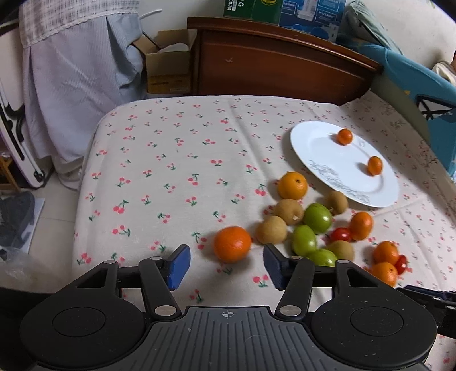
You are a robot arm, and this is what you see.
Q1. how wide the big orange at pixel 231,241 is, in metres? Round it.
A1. Approximately 0.03 m.

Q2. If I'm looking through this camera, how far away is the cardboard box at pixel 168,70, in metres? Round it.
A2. Approximately 0.50 m.

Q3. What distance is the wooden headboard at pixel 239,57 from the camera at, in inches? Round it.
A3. 15 in, roughly.

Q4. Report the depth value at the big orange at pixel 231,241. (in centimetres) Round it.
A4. 17 cm from the camera.

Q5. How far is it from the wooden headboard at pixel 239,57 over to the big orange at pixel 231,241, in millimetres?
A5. approx 402 mm

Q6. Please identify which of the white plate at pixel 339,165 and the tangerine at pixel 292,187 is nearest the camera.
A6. The tangerine, I think.

